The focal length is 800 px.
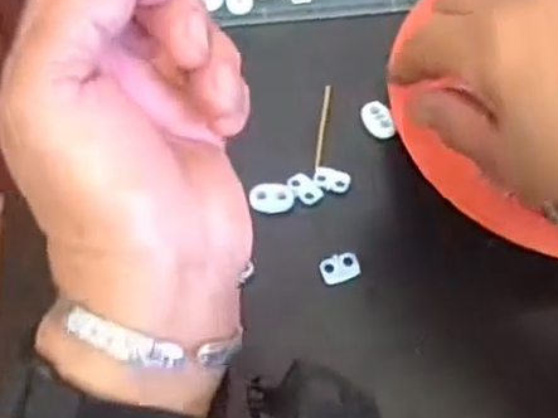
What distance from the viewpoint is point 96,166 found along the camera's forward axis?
21.8 cm

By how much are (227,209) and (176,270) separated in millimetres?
32

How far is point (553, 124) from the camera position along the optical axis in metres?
0.282

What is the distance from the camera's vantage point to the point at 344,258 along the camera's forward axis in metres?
0.392

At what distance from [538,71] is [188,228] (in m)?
0.138

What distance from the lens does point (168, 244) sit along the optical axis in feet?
0.746

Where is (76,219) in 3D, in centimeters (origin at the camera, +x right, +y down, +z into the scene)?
(-5.6, 0.3, 22.3)

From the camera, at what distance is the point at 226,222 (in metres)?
0.249

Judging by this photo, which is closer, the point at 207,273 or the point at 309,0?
the point at 207,273

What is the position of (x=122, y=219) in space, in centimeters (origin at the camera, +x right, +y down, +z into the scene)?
(-4.3, 0.3, 22.3)

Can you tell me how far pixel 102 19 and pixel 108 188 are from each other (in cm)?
5.2

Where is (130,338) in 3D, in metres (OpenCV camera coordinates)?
(-0.041, 0.036, 0.222)

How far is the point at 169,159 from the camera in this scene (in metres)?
0.236

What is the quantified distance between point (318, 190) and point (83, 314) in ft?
0.676

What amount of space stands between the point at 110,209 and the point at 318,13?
0.923 ft

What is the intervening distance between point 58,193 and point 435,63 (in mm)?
161

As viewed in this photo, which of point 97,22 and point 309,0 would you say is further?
point 309,0

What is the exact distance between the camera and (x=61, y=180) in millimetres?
219

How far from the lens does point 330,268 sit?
38.9 centimetres

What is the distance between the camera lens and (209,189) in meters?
0.249

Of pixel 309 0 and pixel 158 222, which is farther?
pixel 309 0
